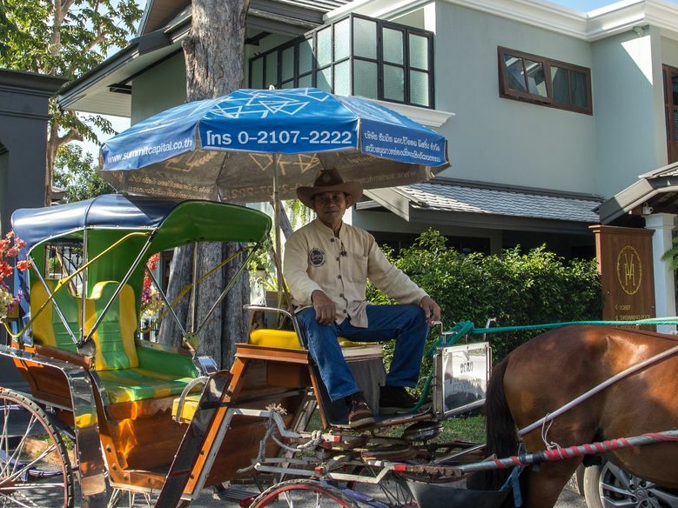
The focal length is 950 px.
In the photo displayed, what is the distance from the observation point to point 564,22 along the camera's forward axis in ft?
64.8

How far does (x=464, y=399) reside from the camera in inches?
201

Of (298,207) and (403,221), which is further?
(403,221)

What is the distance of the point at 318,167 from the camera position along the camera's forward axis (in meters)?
6.48

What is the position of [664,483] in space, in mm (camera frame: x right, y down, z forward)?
(1556, 1090, 4722)

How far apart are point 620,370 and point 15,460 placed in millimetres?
3517

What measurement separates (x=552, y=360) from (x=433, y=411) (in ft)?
2.46

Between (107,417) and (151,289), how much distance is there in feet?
4.84

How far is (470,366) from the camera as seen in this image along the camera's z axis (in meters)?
5.13

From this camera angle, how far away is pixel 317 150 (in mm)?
5167

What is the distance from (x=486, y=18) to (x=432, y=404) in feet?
47.7

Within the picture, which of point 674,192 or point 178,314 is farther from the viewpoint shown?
point 674,192

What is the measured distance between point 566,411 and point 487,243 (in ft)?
47.2

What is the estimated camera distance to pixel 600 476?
658cm

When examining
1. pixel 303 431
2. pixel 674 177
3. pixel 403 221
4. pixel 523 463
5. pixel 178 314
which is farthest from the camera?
pixel 403 221

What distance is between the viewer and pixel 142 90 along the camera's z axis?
2096 cm

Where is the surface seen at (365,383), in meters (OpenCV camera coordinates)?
(0.14, 0.70, 5.28)

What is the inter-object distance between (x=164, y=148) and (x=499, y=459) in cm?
247

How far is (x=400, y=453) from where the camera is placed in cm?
495

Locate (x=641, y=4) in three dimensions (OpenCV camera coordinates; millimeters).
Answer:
(6155, -5115, 19388)

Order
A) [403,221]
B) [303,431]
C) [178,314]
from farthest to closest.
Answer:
[403,221] > [178,314] > [303,431]

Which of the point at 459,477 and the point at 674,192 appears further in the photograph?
the point at 674,192

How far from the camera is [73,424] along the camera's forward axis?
542 centimetres
